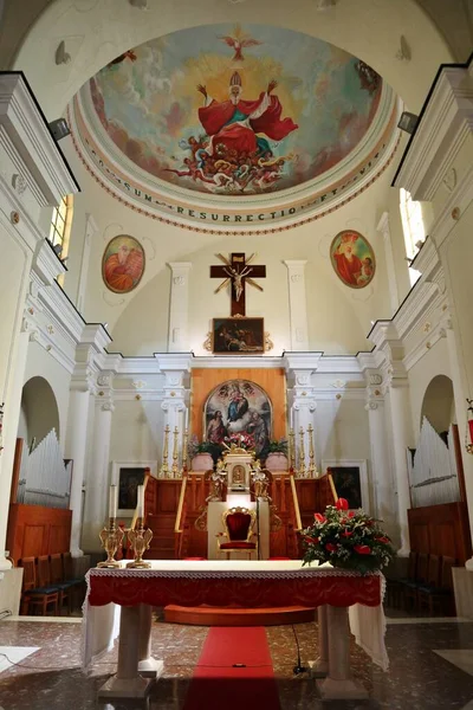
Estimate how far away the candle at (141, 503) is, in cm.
518.8
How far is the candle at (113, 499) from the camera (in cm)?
488.1
